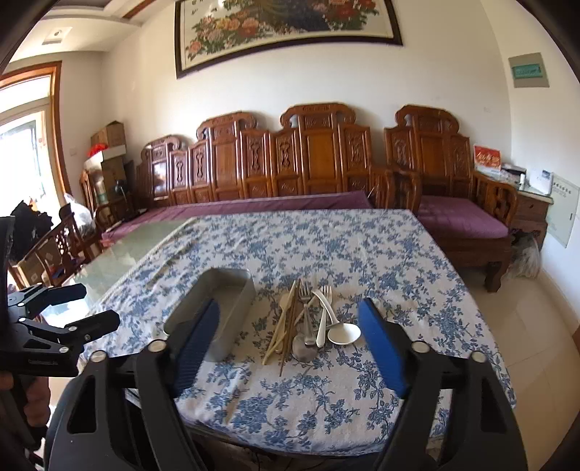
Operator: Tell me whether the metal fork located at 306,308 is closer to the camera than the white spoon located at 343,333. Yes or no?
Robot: no
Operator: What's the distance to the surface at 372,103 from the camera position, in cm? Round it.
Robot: 125 centimeters
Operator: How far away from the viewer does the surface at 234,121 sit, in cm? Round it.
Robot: 146 centimeters
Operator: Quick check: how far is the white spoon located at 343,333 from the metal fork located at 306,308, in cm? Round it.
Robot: 9 centimeters
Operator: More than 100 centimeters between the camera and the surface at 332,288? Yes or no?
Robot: no
